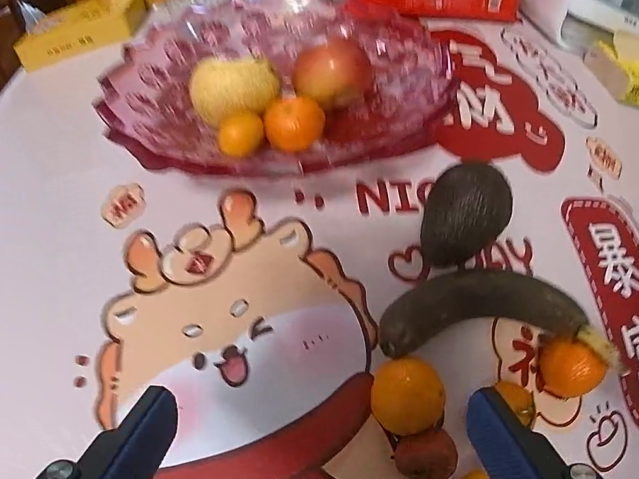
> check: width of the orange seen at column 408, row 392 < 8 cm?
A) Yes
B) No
A)
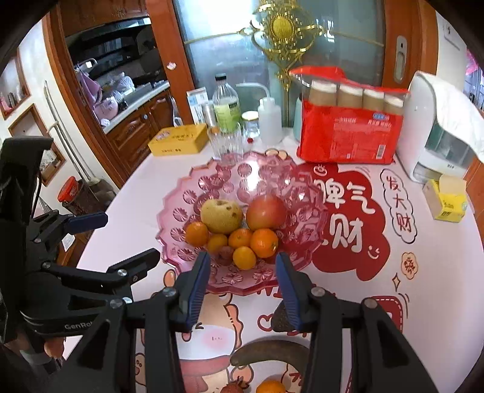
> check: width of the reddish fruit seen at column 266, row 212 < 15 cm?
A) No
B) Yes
B)
